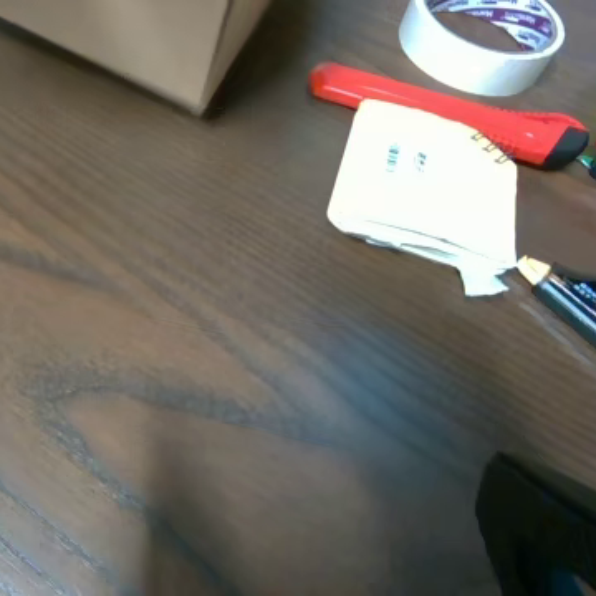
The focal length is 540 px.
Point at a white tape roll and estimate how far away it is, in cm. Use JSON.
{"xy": [477, 68], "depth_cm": 29.6}
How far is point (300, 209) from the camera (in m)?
0.250
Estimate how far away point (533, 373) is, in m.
0.219
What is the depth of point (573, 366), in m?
0.222
